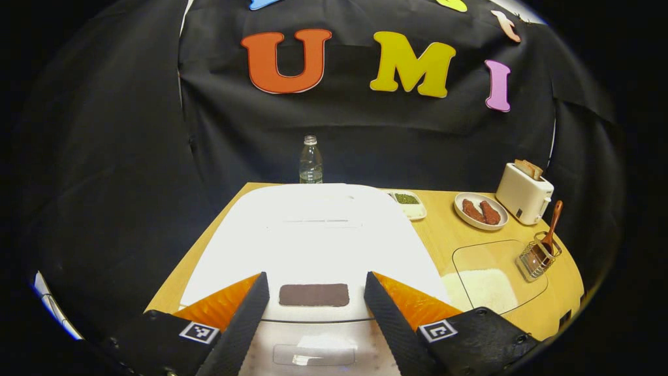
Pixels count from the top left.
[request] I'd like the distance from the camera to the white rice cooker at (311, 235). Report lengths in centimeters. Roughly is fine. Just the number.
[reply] 22
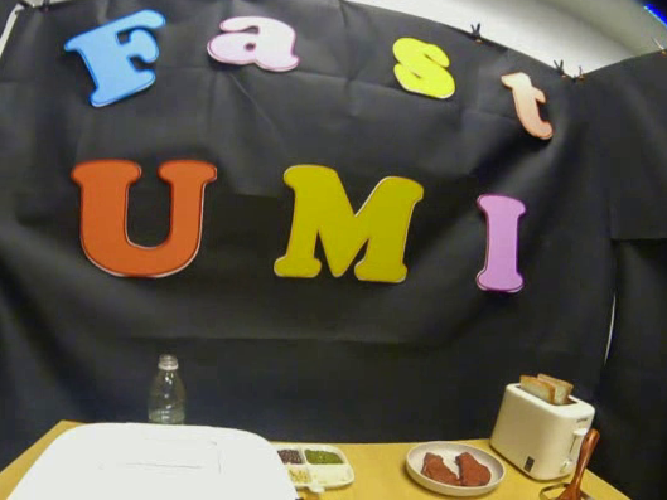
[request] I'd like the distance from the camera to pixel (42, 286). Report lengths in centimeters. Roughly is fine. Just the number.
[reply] 71
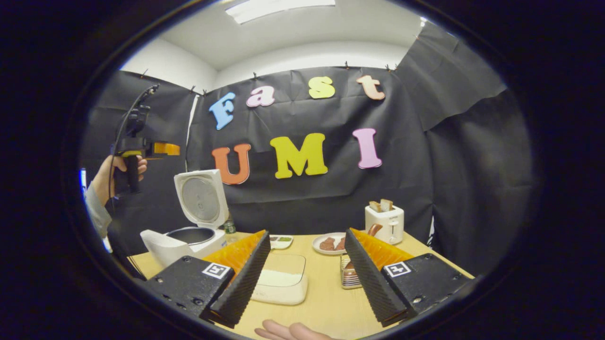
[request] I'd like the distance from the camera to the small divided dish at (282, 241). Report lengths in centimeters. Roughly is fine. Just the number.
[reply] 69
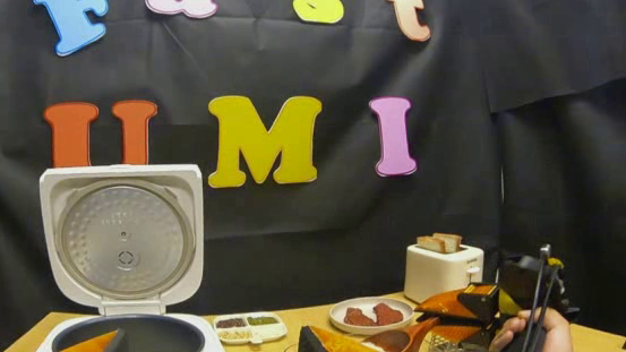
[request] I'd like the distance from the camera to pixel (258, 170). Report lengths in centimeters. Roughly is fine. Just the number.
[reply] 107
